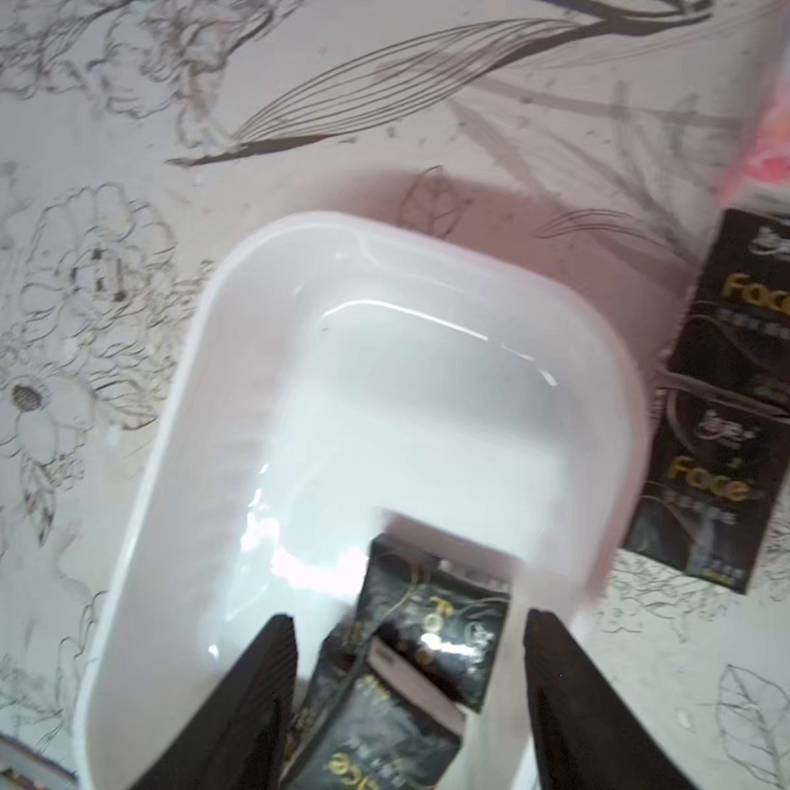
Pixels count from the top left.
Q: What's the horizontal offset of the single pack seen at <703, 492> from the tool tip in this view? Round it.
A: Right by 0.11m
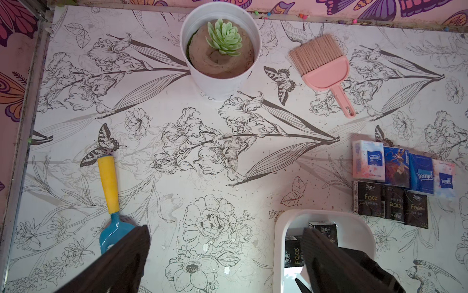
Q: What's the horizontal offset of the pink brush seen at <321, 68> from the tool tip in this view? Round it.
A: Right by 0.22m
